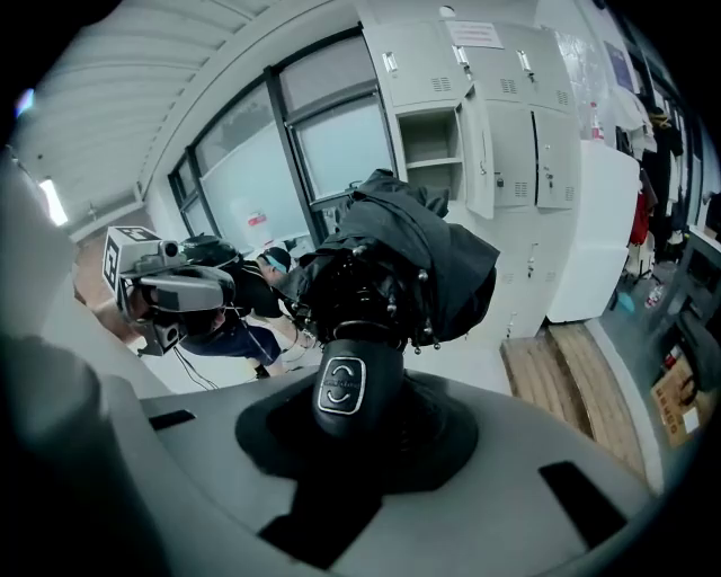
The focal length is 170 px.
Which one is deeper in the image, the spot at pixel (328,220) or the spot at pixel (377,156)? the spot at pixel (328,220)
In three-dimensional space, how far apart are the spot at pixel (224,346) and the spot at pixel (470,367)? around 1532 mm
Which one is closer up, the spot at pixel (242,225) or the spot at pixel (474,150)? the spot at pixel (474,150)
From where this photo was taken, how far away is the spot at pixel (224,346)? around 793 mm
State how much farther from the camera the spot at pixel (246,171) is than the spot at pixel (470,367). around 584 mm
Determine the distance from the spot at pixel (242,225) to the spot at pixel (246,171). around 951 mm
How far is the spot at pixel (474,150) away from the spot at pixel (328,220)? around 1475 mm
